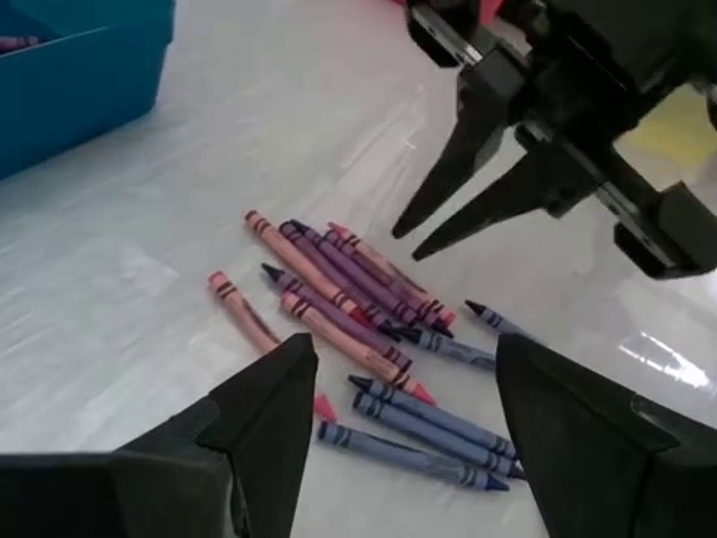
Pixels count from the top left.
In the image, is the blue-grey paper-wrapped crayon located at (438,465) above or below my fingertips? Below
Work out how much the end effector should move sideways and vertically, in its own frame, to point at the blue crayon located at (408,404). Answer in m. 0.011 m right, 0.076 m down
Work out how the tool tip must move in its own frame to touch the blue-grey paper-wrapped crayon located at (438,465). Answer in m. 0.023 m right, 0.095 m down, 0.074 m forward
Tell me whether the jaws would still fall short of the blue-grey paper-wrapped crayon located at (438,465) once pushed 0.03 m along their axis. Yes
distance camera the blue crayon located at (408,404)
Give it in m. About 0.222 m
